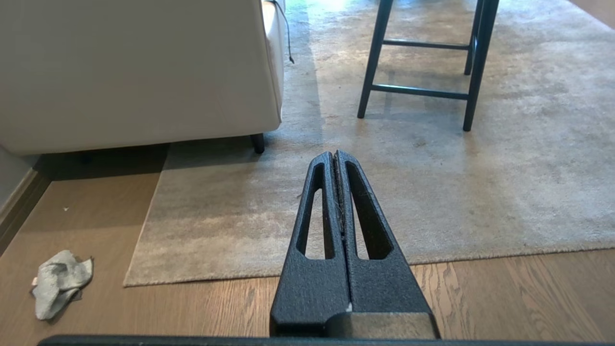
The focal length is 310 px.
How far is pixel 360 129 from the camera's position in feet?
3.676

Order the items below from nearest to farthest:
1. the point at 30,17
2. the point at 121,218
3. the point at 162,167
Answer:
1. the point at 30,17
2. the point at 121,218
3. the point at 162,167

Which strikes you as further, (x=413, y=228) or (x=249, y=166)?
(x=249, y=166)

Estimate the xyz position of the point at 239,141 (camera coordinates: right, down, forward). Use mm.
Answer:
(-245, -123, 1119)

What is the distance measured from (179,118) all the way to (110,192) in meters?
0.395

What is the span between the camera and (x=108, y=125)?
0.883 metres

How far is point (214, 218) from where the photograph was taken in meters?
0.915

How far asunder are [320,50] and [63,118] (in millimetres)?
1077

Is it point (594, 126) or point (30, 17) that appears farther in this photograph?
point (594, 126)

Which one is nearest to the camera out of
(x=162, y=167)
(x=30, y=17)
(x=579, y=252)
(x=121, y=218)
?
(x=30, y=17)

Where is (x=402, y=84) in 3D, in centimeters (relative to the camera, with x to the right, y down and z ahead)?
(39.1, -37.4, 127.2)

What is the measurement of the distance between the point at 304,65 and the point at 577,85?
1094 millimetres

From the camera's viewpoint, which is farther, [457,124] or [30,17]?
[457,124]

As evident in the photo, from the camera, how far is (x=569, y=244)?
790 mm

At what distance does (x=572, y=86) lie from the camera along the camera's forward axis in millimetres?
1183

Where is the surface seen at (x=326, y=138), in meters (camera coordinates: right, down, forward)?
(0.066, -0.133, 1.103)

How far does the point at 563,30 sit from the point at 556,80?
44.1 centimetres

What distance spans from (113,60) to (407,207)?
848 millimetres

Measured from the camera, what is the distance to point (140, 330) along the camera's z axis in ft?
2.251

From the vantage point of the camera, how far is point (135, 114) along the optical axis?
859 millimetres

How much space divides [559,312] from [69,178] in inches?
58.65

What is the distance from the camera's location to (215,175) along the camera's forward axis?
102.7 cm

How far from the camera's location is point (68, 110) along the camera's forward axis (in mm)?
839
